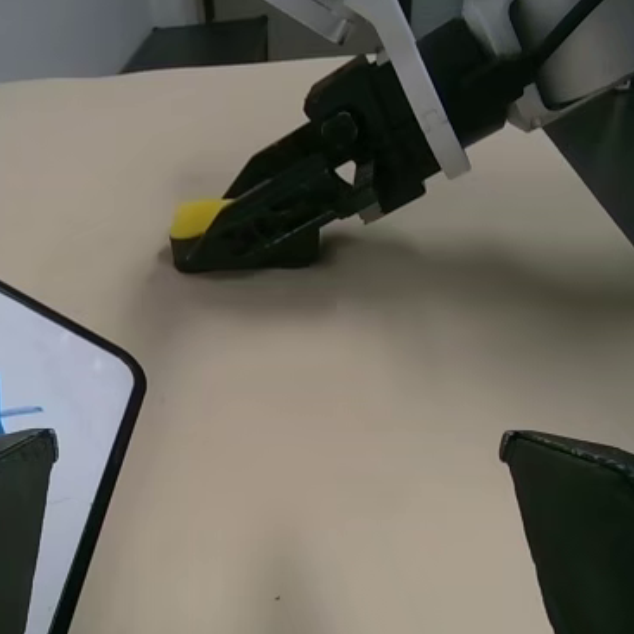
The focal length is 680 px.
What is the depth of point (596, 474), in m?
0.080
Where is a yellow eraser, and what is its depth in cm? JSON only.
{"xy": [194, 218], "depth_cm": 32.9}
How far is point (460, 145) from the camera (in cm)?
27.5
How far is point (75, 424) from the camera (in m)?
0.223
